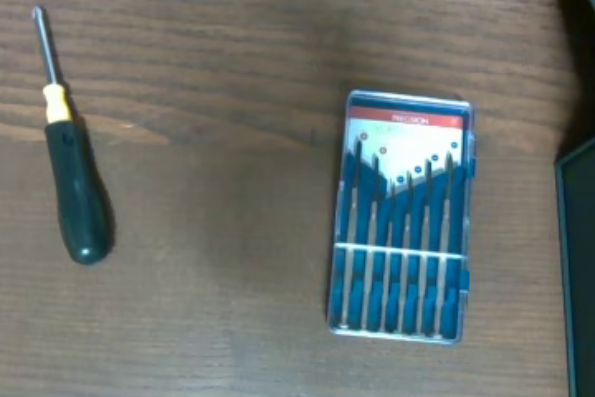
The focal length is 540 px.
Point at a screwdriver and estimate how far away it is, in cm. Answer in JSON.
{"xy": [81, 196], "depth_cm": 27.4}
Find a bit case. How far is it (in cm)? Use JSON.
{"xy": [407, 156], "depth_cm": 29.7}
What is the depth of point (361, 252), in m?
0.286
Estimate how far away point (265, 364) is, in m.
0.285
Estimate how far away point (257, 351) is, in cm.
28.6
